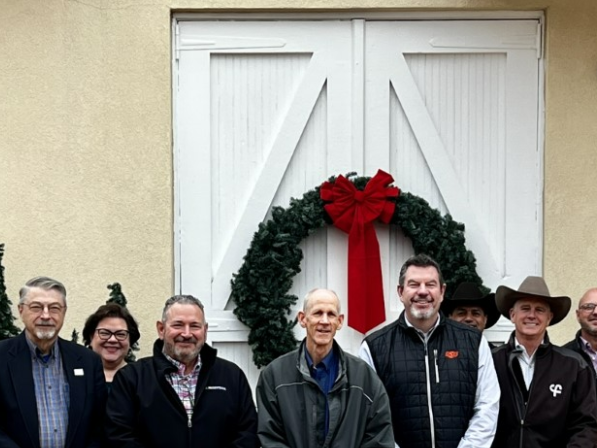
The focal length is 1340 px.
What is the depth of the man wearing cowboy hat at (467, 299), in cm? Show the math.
Edge pixels: (444, 295), (499, 318)
Real size ≈ 30.7 cm
Apparent size = √((499 − 444)² + (318 − 295)²) = 60 px
Depth = focal length × real size / apparent size = 1340 × 30.7 / 60 = 685.6 cm
